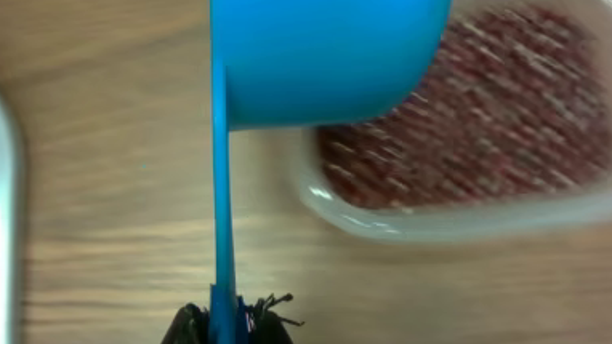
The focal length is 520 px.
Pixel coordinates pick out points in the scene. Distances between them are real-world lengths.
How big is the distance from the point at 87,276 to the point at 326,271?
0.422ft

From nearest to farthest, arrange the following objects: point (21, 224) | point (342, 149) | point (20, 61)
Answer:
point (342, 149) → point (21, 224) → point (20, 61)

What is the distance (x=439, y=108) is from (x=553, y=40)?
0.060 meters

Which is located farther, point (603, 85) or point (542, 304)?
point (542, 304)

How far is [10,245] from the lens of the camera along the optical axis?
256 mm

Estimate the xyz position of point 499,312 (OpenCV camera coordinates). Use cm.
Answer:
(9.6, 7.1, 27.8)

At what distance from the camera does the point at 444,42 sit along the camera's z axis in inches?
10.28

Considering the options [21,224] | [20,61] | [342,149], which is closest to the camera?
[342,149]

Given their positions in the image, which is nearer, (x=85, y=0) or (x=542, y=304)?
(x=542, y=304)

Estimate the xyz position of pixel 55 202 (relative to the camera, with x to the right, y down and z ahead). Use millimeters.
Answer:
(-141, 17, 279)

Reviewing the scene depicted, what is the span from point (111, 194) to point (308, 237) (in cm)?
11.2

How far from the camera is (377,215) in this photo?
232 millimetres

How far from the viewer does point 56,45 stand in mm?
295

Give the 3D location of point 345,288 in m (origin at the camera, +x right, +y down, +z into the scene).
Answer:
(0.019, 0.060, 0.277)

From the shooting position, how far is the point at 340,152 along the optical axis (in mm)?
244

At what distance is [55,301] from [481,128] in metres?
0.236

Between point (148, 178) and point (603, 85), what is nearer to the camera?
point (603, 85)

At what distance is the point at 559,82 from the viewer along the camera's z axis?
253 mm

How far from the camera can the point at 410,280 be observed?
0.279m

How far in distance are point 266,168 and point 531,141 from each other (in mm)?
130

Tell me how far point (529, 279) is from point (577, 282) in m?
0.023

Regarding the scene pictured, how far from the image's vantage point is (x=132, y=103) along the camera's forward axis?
290 millimetres

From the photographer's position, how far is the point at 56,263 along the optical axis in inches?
10.79
